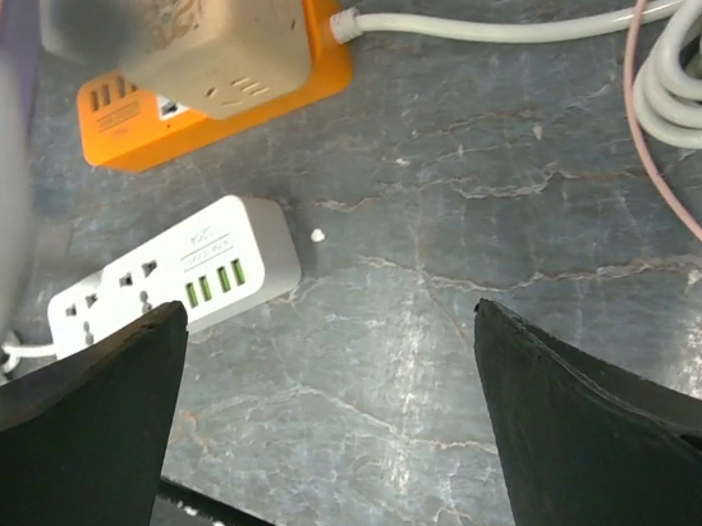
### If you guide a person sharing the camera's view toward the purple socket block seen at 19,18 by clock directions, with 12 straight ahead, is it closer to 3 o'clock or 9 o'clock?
9 o'clock

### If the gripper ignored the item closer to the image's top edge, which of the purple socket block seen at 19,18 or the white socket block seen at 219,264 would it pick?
The white socket block

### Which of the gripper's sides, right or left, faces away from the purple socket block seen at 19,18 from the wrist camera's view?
Right

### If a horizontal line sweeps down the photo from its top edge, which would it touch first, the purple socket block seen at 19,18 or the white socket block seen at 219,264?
The purple socket block

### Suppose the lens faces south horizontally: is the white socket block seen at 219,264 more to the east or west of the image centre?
East

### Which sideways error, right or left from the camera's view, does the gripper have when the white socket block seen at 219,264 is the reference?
Right

